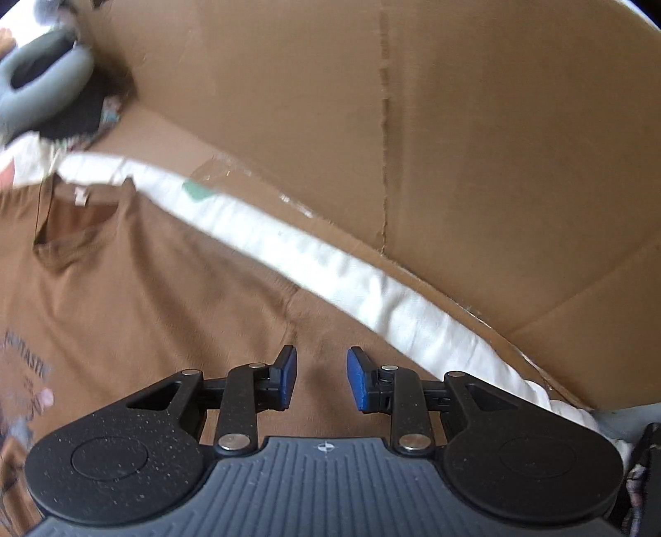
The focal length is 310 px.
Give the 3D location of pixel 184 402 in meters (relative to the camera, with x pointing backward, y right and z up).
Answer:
(-0.068, -0.037, -0.031)

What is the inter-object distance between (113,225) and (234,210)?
12.7 cm

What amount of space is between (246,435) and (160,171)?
323 mm

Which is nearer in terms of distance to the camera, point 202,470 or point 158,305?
point 202,470

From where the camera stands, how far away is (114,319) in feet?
0.612

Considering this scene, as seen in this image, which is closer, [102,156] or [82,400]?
[82,400]

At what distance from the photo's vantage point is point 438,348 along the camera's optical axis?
181 mm

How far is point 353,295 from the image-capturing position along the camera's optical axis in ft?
0.657

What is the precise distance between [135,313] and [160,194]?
0.455 feet

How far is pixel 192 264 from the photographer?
20.9 centimetres

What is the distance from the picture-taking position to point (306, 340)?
0.180 metres

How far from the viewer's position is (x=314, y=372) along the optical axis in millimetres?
171

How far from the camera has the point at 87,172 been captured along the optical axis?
0.993 feet

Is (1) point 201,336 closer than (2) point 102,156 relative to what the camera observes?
Yes

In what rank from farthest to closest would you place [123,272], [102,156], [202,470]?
[102,156] > [123,272] > [202,470]

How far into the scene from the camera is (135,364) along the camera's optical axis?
17.5 centimetres

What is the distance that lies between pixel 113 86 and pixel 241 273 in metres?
0.539

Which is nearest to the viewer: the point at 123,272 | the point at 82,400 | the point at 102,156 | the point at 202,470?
the point at 202,470

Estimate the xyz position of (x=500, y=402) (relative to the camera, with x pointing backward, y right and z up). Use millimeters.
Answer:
(-71, 47, -33)

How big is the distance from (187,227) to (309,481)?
233 mm

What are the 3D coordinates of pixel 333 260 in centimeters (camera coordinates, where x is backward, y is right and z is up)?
(-21.7, 0.1, 1.6)

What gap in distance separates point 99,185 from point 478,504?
392 mm

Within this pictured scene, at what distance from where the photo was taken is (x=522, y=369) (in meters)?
0.176
